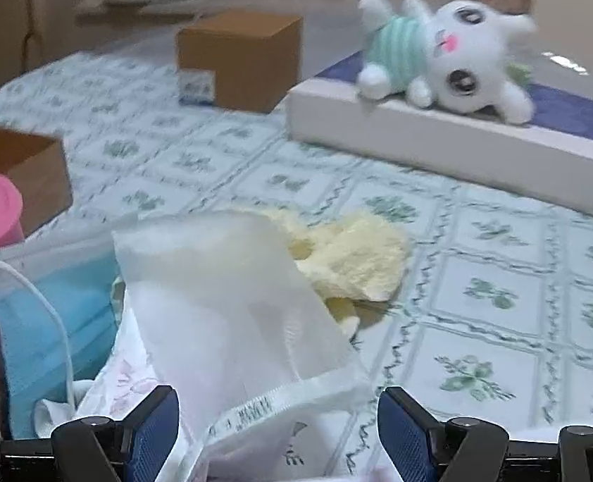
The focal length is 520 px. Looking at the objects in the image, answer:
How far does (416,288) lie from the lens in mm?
370

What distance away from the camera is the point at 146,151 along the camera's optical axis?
548 mm

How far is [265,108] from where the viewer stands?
0.645m

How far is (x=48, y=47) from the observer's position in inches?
64.52

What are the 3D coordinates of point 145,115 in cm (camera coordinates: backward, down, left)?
(-63.4, -16.0, 18.9)

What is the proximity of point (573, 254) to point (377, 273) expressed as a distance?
7.86 inches

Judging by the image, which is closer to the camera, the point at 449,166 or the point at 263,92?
the point at 449,166

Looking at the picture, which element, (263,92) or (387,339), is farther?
(263,92)

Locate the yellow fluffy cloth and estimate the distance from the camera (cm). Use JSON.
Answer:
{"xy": [350, 256], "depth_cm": 32.6}

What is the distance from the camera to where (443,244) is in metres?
0.419

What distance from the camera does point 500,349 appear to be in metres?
0.319

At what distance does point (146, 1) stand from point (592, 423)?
170.5cm

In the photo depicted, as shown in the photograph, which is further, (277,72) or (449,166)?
(277,72)

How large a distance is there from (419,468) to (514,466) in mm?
21

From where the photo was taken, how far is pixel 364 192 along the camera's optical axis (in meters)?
0.485

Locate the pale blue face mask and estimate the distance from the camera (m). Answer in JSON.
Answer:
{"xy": [54, 318], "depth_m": 0.185}

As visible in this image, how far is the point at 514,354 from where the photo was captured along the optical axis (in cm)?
31.4

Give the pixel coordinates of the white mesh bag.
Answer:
(237, 305)

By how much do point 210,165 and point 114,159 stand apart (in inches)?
4.13

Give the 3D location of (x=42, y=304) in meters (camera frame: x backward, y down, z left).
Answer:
(-0.182, 0.023, 0.096)
